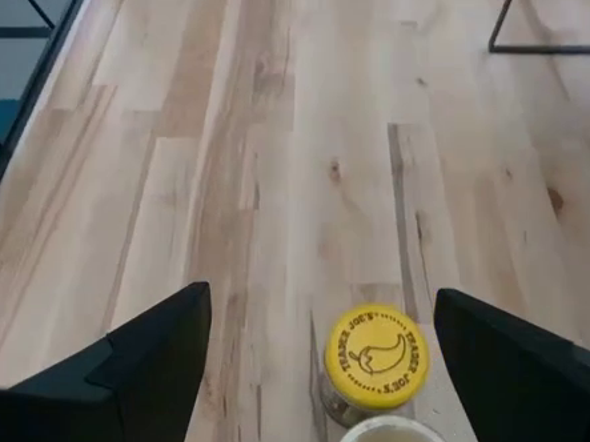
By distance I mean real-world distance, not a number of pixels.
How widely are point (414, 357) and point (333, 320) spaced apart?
4.89 inches

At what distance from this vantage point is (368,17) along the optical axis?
504mm

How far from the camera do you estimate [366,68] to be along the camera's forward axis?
46.1cm

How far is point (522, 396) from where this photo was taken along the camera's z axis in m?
0.074

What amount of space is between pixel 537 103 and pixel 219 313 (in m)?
0.363

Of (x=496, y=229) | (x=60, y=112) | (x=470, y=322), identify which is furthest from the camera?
(x=60, y=112)

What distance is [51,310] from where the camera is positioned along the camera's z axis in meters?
0.330

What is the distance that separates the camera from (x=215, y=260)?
0.349m

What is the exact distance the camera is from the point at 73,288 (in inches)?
13.36

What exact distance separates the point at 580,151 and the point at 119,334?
0.440 meters

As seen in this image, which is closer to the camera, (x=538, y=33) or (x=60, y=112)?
(x=60, y=112)

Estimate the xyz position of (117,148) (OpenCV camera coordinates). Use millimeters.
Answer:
(-171, -70, 414)

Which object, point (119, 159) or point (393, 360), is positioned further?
point (119, 159)

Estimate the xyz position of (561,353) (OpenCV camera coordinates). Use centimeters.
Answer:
(4.4, 2.2, 7.2)

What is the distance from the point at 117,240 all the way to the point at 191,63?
0.223m

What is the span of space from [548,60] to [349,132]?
0.232 meters

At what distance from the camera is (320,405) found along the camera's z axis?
0.290 m

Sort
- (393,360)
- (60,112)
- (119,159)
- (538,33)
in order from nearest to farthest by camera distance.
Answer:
(393,360)
(119,159)
(60,112)
(538,33)

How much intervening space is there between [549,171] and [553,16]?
0.739 ft

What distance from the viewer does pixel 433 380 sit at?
0.297m

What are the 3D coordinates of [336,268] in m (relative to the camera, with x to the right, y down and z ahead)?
(0.032, 0.038, 0.343)

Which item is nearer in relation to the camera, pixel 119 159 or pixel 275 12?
pixel 119 159

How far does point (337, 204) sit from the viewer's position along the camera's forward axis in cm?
37.4
